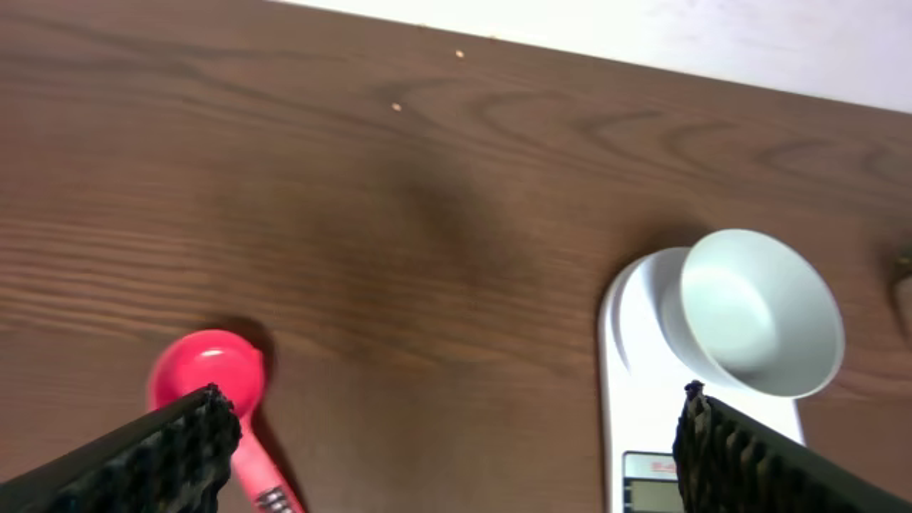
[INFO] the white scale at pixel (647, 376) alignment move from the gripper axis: 13 cm to the right; 15 cm down.
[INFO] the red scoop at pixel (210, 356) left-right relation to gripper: Left.
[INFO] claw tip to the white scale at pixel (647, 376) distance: 27 cm.
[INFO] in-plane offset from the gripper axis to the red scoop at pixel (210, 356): 17 cm to the left; 12 cm down.
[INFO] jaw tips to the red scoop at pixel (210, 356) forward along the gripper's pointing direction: 17 cm.
